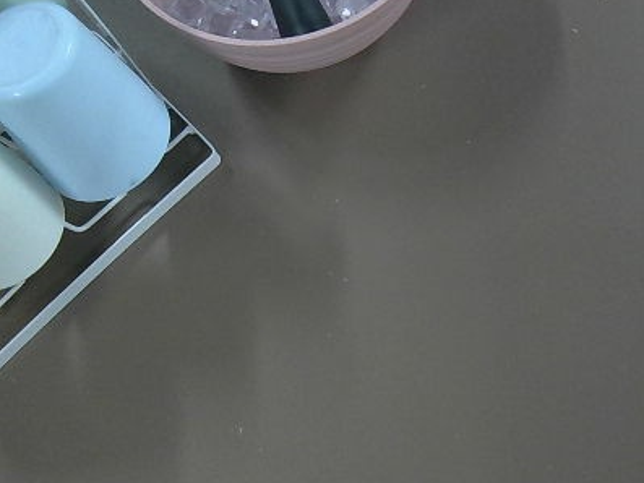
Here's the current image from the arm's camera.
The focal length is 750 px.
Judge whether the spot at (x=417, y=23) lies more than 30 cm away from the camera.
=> Yes
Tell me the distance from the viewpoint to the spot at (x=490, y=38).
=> Around 49.8 cm.
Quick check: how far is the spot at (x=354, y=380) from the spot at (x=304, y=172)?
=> The distance is about 13.8 cm.
